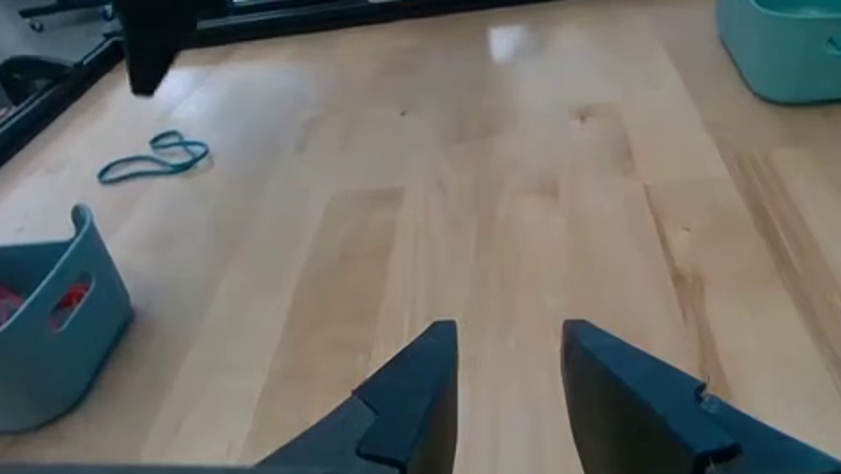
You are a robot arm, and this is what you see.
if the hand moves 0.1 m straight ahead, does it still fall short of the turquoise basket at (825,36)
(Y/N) Y.
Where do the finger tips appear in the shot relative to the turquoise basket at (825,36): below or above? Below.
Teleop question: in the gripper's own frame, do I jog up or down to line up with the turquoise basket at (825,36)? Up.
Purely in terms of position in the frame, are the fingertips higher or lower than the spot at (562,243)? Lower.
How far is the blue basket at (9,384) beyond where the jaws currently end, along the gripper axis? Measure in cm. Roughly 10.4 cm.
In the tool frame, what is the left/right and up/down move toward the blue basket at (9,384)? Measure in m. 0.194 m to the left, 0.074 m down.
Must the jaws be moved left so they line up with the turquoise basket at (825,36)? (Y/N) N.
